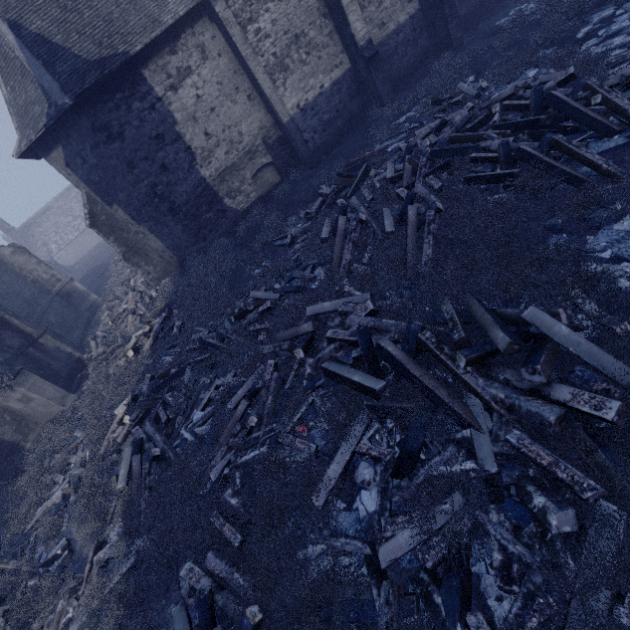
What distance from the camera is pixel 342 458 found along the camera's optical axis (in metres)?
4.66

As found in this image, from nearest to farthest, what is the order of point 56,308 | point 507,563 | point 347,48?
point 507,563 → point 347,48 → point 56,308

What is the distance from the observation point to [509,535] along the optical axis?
3.19 m

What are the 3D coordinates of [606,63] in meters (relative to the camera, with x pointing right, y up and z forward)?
(6.83, 5.90, 7.44)

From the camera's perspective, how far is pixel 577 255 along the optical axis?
4734mm

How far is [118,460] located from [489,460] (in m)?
8.44

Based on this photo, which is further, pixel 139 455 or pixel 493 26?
pixel 493 26

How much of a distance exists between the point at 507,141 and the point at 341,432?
6801mm

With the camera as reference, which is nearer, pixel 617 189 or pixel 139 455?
pixel 617 189

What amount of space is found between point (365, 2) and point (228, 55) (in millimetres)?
6333

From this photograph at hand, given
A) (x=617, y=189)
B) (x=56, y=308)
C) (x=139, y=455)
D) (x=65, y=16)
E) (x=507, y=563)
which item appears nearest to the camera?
(x=507, y=563)

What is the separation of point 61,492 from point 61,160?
1238cm

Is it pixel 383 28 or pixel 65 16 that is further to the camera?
pixel 383 28

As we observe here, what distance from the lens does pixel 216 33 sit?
1223 cm

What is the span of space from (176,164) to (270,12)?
6.77 metres

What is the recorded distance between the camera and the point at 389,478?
419 centimetres

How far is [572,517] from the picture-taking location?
2858mm

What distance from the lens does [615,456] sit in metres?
3.02

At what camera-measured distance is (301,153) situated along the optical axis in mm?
14850

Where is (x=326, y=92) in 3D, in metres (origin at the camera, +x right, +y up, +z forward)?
(0.53, 9.91, 14.14)

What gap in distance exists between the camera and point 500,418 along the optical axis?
12.7 feet

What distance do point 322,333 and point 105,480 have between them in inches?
249

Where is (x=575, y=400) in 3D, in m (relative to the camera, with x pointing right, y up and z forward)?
(2.73, -0.90, 3.33)
